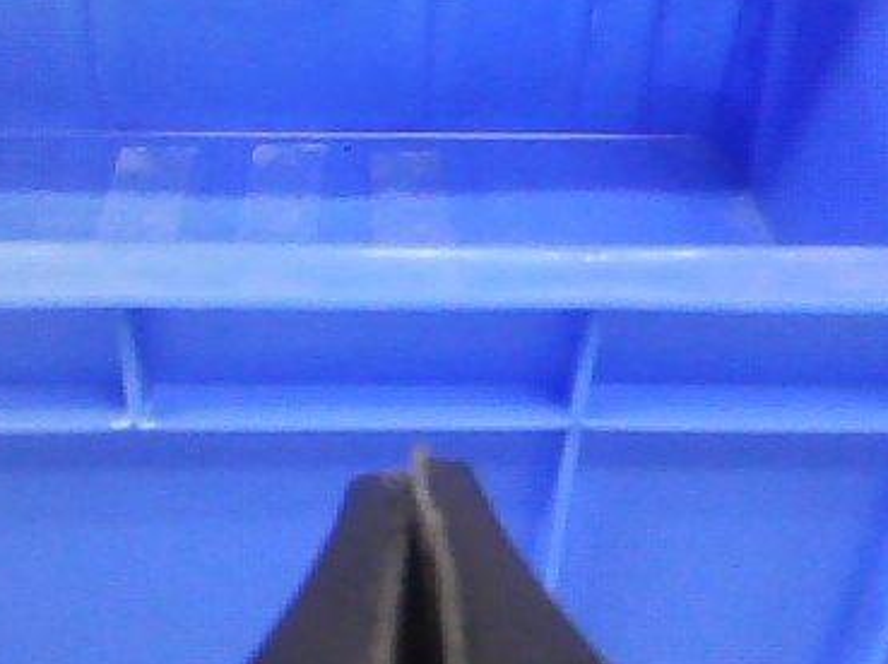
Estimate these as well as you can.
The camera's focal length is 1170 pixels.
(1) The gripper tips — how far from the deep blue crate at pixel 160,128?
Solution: 38.2 cm
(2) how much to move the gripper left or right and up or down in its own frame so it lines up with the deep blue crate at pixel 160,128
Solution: left by 9.5 cm, down by 5.7 cm
